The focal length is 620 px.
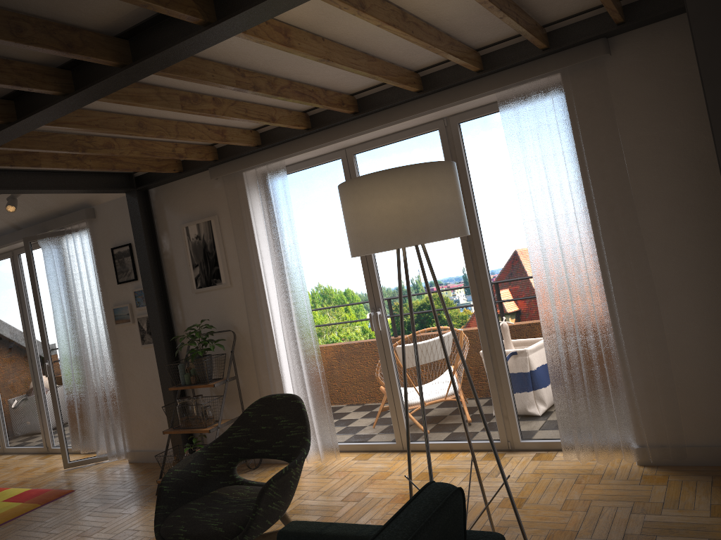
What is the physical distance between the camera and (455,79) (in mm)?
3755

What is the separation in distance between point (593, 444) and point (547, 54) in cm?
223

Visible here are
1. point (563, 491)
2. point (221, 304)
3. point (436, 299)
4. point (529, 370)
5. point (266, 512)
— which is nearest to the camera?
point (266, 512)

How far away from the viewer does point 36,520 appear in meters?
4.56

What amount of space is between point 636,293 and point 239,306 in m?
2.90

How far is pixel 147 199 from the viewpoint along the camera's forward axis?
17.4ft

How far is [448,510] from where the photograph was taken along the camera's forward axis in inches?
64.1

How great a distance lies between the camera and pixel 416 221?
216 cm

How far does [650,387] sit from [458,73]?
6.88 ft

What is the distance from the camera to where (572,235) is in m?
3.56

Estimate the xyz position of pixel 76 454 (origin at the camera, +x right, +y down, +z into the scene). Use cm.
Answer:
(-270, 201, 593)

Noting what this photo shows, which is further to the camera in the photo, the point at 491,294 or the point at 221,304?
the point at 221,304

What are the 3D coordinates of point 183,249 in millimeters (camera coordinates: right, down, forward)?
(-1472, 54, 5186)

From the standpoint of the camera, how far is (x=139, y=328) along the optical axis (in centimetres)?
550

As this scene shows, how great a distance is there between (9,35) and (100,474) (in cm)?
449

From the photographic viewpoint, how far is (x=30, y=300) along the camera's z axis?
677 cm

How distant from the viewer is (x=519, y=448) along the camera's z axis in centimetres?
407

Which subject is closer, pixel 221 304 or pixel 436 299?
pixel 436 299

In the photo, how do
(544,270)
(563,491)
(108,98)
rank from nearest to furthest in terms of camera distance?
(108,98) → (563,491) → (544,270)

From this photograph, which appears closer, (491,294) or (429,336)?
(491,294)

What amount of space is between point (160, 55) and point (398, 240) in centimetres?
119

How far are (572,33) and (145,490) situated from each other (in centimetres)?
436

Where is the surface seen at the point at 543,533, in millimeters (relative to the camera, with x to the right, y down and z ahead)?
(861, 1362, 2928)
